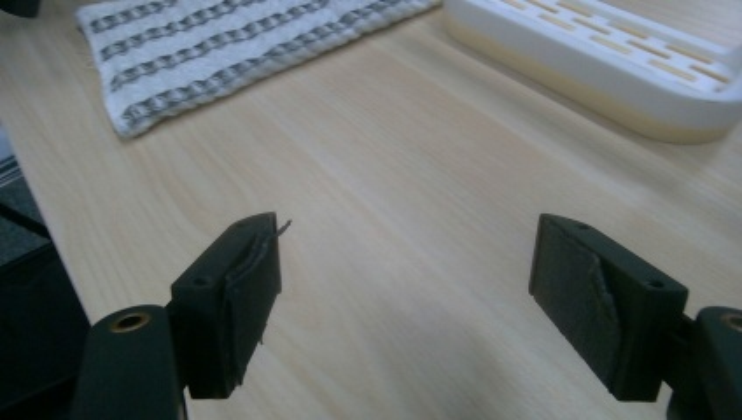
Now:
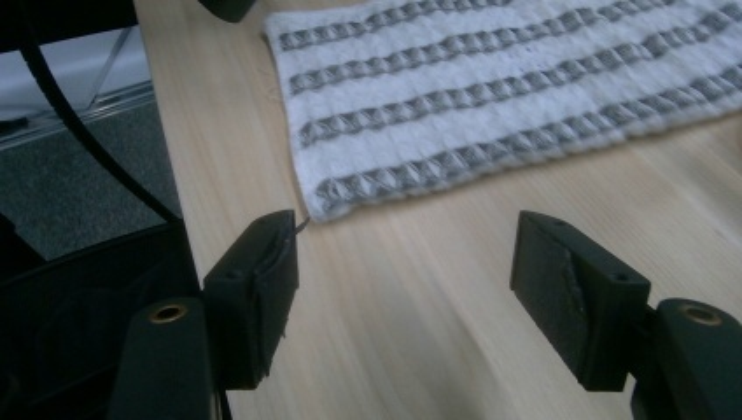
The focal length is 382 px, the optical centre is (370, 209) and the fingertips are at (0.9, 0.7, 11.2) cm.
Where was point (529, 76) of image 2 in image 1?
[291, 10]
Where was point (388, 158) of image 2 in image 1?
[178, 83]
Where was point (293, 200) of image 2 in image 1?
[109, 129]
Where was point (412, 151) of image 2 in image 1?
[197, 75]
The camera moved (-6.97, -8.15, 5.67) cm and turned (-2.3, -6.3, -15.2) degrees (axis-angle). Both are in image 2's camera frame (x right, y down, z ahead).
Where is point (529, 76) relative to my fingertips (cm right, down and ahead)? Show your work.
Same point in image 1: (291, 10)
Lens distortion: small
Without the rotation = (291, 10) rotated by (2.3, 6.3, 15.2) degrees = (390, -16)
Shift in x = 390 − 529 = -139 px
Pixels from centre = 390 − 370 = 20 px
Depth = (focal length × move right − pixels from centre × move ahead) ÷ shift = (382 × (-6.97) − 20 × 5.67) ÷ (-139) = (-2662.54 − 113.4) ÷ (-139) = -2775.94 ÷ (-139) = 20.0 cm
Right of the camera = (x − centre x) × depth ÷ focal length = (529 − 370) × 20.0 ÷ 382 = 8.3 cm
Down from the camera = (y − centre y) × depth ÷ focal length = (76 − 209) × 20.0 ÷ 382 = -7.0 cm
Offset = (right, down, depth) − fingertips = (8.3, -7.0, 20.0) − (0.9, 0.7, 11.2) = (7.4, -7.7, 8.8) cm
If I closed now, would that point be between the fingertips? no
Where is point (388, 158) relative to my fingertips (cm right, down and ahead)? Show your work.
Same point in image 1: (178, 83)
Lens distortion: small
Without the rotation = (178, 83) rotated by (2.3, 6.3, 15.2) degrees = (265, 32)
Shift in y = 32 − 158 = -126 px
Pixels from centre = 32 − 209 = -177 px
Depth = (focal length × move down − pixels from centre × move ahead) ÷ shift = (382 × (-8.15) − (-177) × 5.67) ÷ (-126) = (-3113.3 − (-1003.59)) ÷ (-126) = -2109.71 ÷ (-126) = 16.7 cm
Right of the camera = (x − centre x) × depth ÷ focal length = (388 − 370) × 16.7 ÷ 382 = 0.8 cm
Down from the camera = (y − centre y) × depth ÷ focal length = (158 − 209) × 16.7 ÷ 382 = -2.2 cm
Offset = (right, down, depth) − fingertips = (0.8, -2.2, 16.7) − (0.9, 0.7, 11.2) = (-0.1, -2.9, 5.5) cm
If I closed now, would that point be between the fingertips? no
